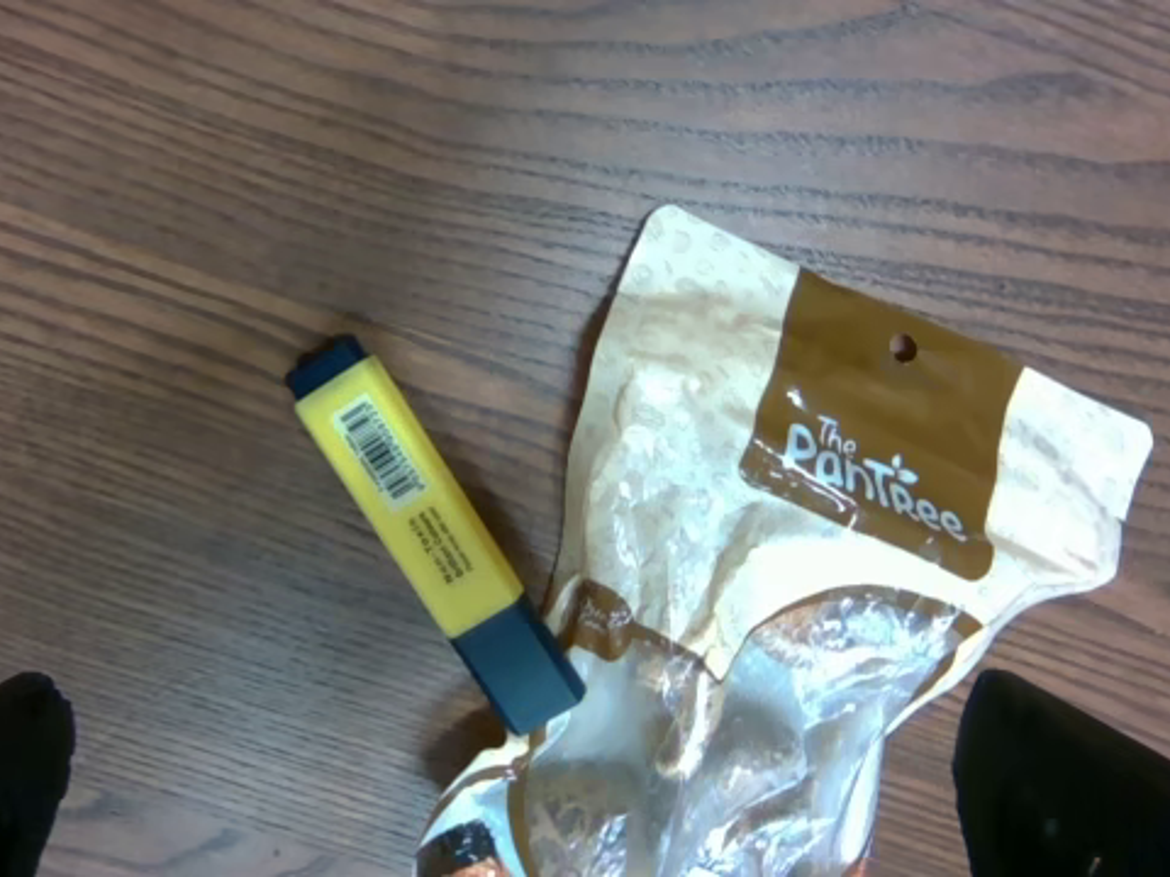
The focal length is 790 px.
Which way does the snack pouch travel if it's shoved inward, toward the photo's middle, left or right?
Left

Is the snack pouch's pixel x-coordinate greater than half the image width?
Yes

